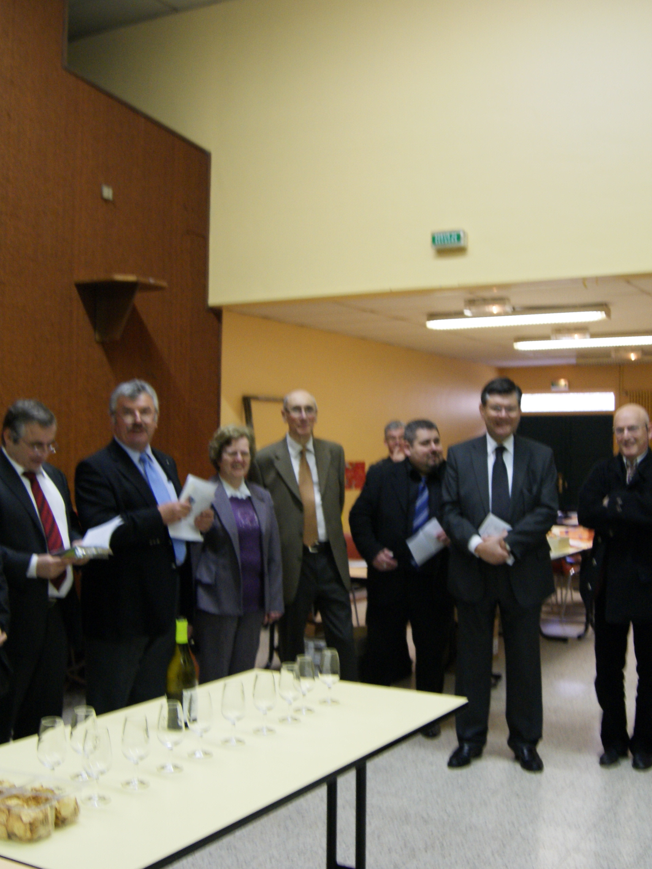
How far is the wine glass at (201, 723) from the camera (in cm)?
242.8
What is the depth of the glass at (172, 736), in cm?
231.1
